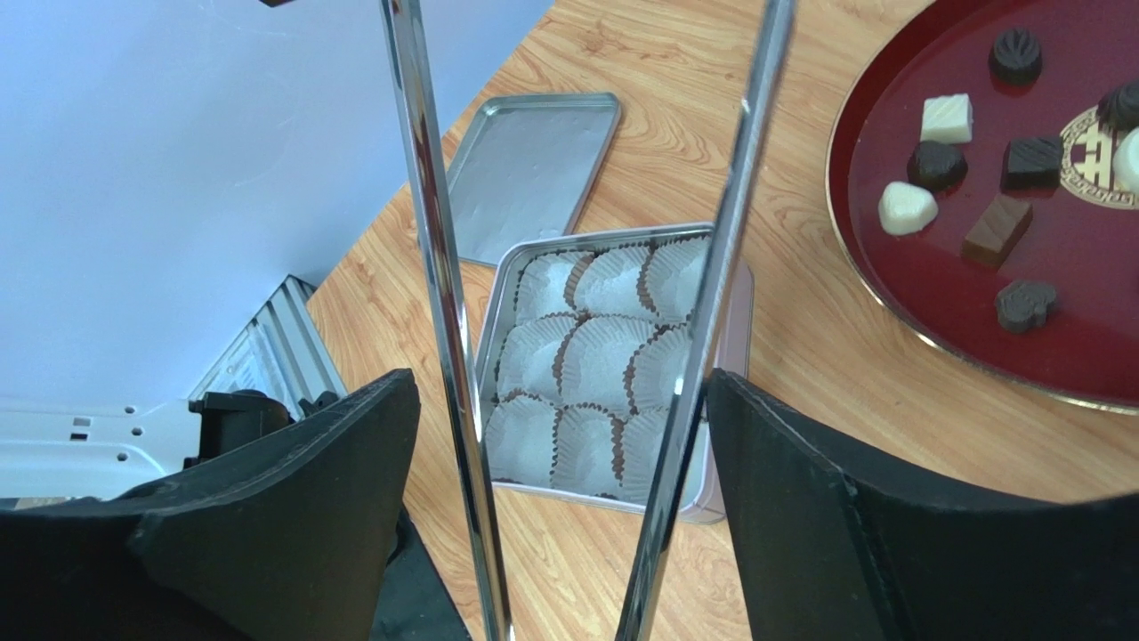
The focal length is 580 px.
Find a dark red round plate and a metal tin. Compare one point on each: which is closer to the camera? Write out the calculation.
Dark red round plate: pixel (1073, 357), depth ≈ 28.7 cm
Metal tin: pixel (536, 143), depth ≈ 56.6 cm
Compare the depths: 28.7 < 56.6
Closer to the camera: dark red round plate
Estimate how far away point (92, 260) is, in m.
0.590
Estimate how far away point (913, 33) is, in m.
0.379
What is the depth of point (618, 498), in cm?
35.3
